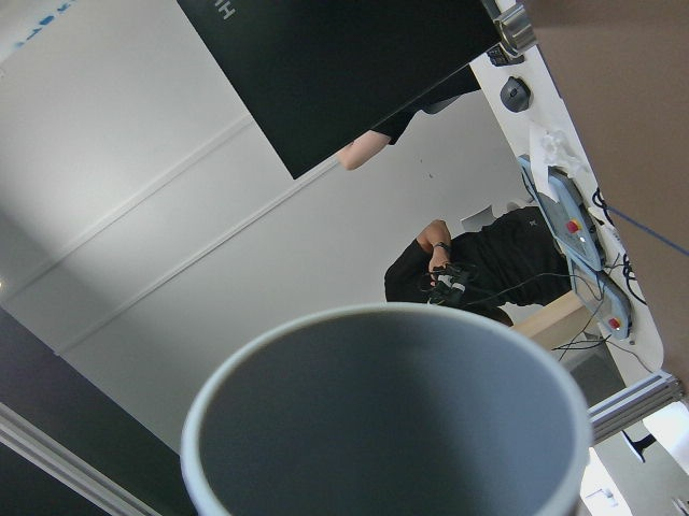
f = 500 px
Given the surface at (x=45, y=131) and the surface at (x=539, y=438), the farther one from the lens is the surface at (x=45, y=131).
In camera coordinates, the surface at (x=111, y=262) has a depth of 2.61 meters.
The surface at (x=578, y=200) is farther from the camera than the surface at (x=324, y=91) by 0.47 meters.
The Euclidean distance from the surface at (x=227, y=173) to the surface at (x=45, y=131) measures 0.86 meters.
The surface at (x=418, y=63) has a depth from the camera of 0.63 meters.
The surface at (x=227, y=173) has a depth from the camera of 2.49 meters.
